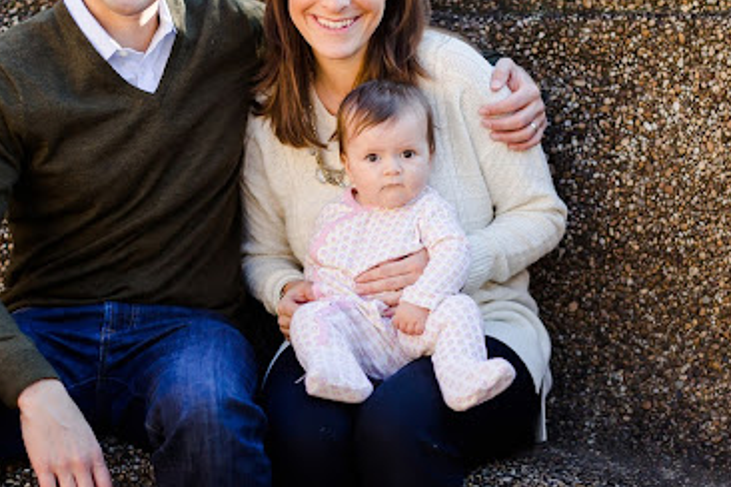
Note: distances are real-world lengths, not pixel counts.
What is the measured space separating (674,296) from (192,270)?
815 millimetres

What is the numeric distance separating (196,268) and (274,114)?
29cm

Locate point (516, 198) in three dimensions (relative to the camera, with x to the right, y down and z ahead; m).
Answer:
(0.25, -0.07, 2.13)

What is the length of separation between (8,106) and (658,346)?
3.78 ft

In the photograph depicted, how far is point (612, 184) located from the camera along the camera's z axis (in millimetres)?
2251

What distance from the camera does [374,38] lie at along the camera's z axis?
217 cm

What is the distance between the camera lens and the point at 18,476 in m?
1.97

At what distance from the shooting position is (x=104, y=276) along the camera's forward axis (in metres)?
2.14

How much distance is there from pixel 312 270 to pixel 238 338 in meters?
0.17

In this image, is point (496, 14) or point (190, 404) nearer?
point (190, 404)

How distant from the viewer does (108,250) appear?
2.14 meters

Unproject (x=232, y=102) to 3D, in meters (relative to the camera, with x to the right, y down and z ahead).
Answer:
(-0.23, -0.24, 2.20)

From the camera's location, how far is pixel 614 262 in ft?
7.42

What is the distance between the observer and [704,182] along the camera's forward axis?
7.11ft

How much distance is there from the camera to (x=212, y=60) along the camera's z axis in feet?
7.21

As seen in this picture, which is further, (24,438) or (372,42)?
(372,42)

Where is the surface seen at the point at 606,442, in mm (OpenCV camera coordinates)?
(415, 342, 2259)

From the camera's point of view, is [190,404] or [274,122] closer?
[190,404]

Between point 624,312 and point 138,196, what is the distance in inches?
33.8

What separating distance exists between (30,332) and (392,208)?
62 cm

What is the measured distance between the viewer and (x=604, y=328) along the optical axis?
2.28 metres
